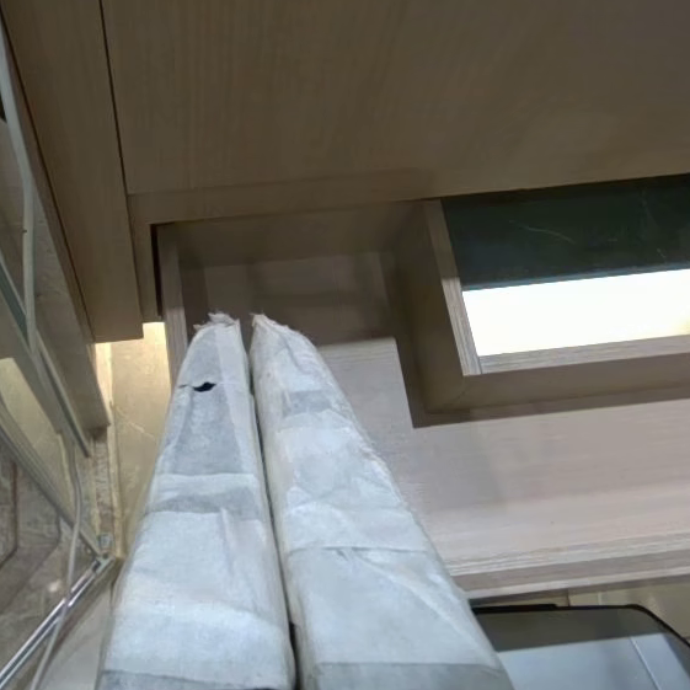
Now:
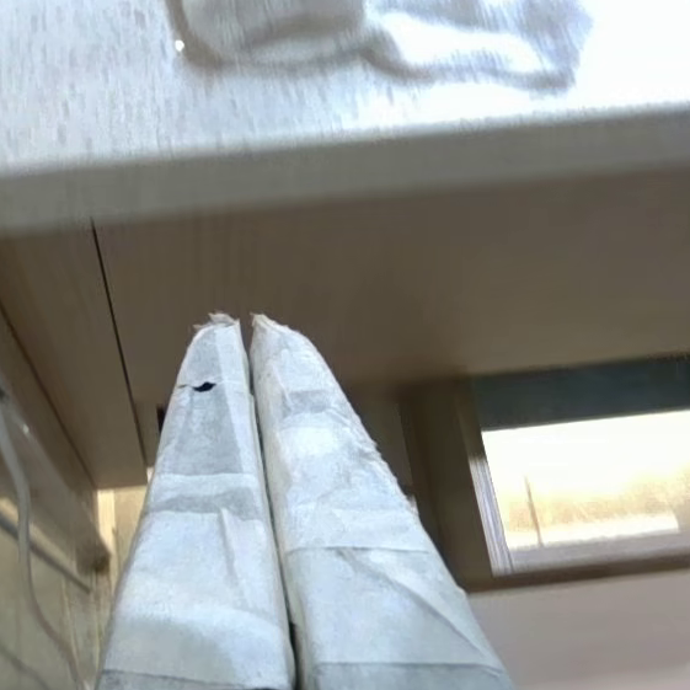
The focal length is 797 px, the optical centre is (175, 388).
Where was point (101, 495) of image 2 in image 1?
[99, 350]
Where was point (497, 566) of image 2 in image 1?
[468, 373]
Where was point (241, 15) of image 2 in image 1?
out of view
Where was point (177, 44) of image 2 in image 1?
out of view
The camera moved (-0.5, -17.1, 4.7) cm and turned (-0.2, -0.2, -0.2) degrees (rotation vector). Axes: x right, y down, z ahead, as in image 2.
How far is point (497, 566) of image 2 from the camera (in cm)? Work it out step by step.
Match in image 1: (468, 373)
Lens distortion: small
Without the rotation = (468, 373) rotated by (0.2, 0.2, 0.2) degrees = (471, 371)
Shift in y = 371 - 566 = -195 px
Pixels from centre = 371 - 388 = -17 px
Depth = (focal length * move down - pixels from centre * move ahead) / shift = (797 * (-17.1) - (-17) * 4.7) / (-195) = (-13628.7 - (-79.9)) / (-195) = -13548.8 / (-195) = 69.5 cm
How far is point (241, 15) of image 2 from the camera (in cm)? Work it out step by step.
Match in image 1: out of view, so can't triangulate
Depth by eye ≈ 27.5 cm
